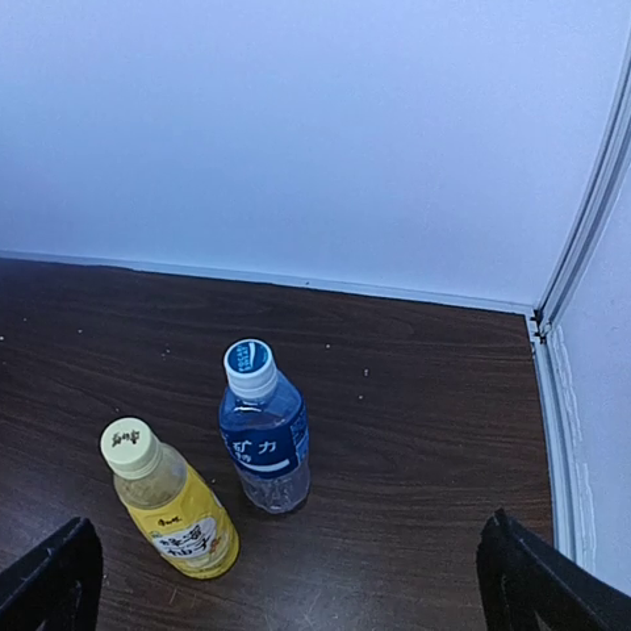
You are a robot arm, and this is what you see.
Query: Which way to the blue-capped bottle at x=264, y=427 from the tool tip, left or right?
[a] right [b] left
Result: b
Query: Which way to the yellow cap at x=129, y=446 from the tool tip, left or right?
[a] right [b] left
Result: b
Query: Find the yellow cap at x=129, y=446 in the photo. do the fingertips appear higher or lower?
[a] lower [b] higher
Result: a
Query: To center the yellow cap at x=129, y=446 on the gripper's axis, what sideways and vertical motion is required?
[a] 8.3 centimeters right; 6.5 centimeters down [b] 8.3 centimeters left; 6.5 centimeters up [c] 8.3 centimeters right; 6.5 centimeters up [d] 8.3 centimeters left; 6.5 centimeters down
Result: d
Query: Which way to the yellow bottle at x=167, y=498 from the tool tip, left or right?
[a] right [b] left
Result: b
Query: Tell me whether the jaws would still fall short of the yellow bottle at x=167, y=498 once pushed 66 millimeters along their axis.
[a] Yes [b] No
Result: a
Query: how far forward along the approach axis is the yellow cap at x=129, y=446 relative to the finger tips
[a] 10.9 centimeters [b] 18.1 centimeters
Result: a
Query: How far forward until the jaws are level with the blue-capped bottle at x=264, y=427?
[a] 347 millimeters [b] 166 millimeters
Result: b
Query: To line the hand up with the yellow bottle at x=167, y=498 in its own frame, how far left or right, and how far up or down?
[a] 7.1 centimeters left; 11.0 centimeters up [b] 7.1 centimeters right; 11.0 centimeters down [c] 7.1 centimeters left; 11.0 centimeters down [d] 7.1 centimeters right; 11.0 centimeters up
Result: c
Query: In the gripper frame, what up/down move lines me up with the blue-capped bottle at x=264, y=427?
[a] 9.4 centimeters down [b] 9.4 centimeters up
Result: a
